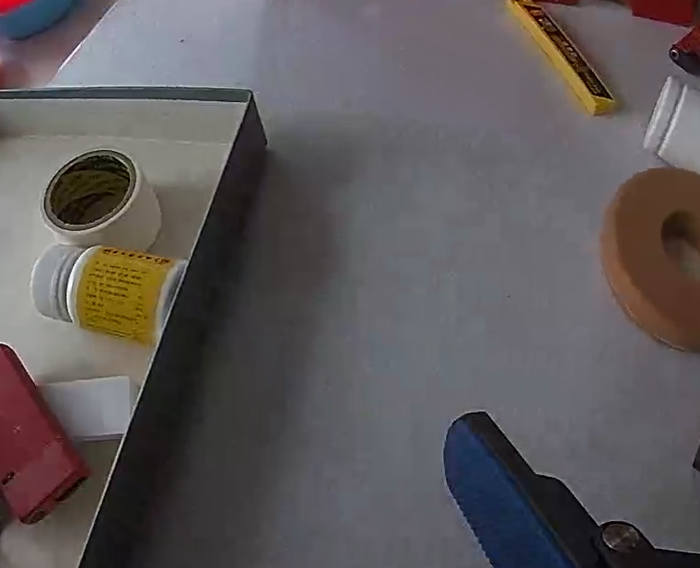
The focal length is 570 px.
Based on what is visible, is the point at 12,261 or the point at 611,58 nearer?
the point at 12,261

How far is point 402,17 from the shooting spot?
0.307 meters

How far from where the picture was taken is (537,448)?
191 mm

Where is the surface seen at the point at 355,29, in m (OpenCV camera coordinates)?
(0.009, -0.144, 0.304)

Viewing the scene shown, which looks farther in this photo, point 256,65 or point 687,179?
point 256,65

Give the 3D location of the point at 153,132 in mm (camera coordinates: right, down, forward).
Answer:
(-95, -75, 260)

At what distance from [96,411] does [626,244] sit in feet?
0.698

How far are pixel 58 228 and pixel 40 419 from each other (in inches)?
3.08

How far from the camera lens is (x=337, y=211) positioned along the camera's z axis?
0.799 ft

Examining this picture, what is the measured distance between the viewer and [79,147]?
10.54 inches

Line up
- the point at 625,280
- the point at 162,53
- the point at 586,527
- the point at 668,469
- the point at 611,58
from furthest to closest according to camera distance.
the point at 162,53
the point at 611,58
the point at 625,280
the point at 668,469
the point at 586,527

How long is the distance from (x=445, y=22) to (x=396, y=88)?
66mm

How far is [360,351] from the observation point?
0.213 m

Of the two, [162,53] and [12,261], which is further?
[162,53]

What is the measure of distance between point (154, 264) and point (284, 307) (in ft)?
0.182

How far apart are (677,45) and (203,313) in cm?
30.1

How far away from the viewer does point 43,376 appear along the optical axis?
0.206 metres

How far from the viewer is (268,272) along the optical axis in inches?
9.10

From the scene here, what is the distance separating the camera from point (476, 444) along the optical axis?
10.5cm

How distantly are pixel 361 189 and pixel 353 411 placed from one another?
0.099 metres

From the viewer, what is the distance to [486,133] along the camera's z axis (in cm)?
26.0

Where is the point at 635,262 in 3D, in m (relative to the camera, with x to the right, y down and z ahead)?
(0.114, -0.007, 0.205)

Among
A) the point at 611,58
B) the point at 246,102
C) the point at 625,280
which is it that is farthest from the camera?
the point at 611,58
